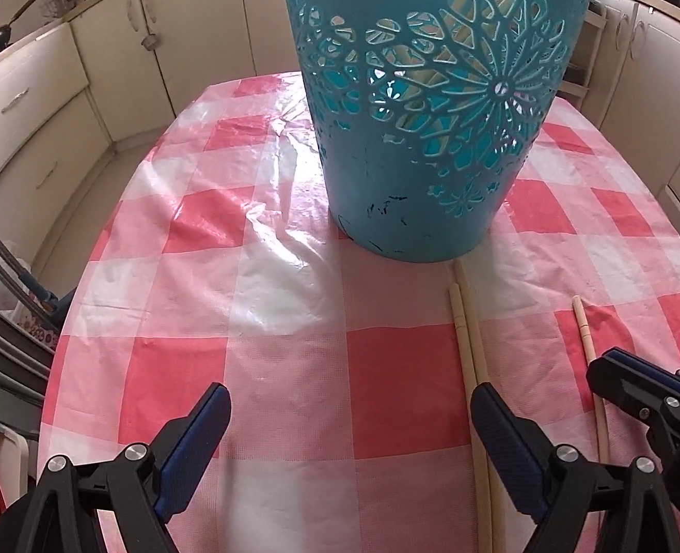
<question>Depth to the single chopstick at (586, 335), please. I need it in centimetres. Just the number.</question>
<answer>12.7</answer>
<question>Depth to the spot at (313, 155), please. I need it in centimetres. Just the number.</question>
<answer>22.3</answer>
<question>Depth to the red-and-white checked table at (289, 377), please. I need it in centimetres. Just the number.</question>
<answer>12.8</answer>
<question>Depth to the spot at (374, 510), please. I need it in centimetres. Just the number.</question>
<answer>9.3</answer>
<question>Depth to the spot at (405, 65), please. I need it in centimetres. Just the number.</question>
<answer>7.8</answer>
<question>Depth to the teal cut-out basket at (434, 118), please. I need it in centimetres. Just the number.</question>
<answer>9.2</answer>
